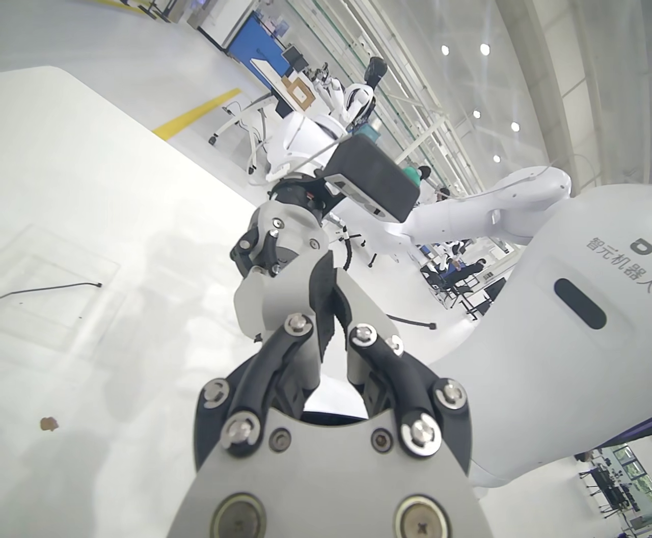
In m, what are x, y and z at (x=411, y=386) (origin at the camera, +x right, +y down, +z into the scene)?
(0.023, 0.034, 0.069)

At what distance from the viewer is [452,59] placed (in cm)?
433.6

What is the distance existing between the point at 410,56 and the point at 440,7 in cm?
90.2

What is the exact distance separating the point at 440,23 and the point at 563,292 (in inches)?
233.42

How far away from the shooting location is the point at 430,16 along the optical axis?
3954mm

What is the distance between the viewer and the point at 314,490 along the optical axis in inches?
1.92

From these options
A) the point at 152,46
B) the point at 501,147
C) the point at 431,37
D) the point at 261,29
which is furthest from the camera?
the point at 501,147

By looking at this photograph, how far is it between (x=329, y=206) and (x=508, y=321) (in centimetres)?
30.5

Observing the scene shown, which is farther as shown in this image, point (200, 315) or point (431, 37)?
point (431, 37)

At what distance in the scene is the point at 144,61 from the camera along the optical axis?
2.05 meters

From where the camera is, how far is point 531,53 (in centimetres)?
330.5

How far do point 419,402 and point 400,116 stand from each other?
6445 mm

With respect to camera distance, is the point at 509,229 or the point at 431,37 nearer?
the point at 509,229

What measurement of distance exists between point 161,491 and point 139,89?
101.49 inches

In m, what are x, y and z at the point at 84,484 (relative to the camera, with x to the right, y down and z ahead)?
(-0.204, 0.178, 0.176)

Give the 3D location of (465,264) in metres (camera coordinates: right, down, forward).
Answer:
(2.671, -0.086, 4.813)

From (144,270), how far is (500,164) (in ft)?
22.34

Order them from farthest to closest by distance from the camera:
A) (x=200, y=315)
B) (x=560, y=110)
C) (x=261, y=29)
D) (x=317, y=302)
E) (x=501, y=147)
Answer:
(x=501, y=147), (x=261, y=29), (x=560, y=110), (x=200, y=315), (x=317, y=302)

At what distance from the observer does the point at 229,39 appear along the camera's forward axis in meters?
3.93

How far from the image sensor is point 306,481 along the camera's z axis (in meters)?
0.05

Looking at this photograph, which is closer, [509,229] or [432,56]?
[509,229]

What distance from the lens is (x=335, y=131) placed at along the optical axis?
0.951ft

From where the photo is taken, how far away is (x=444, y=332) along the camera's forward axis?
3719 millimetres
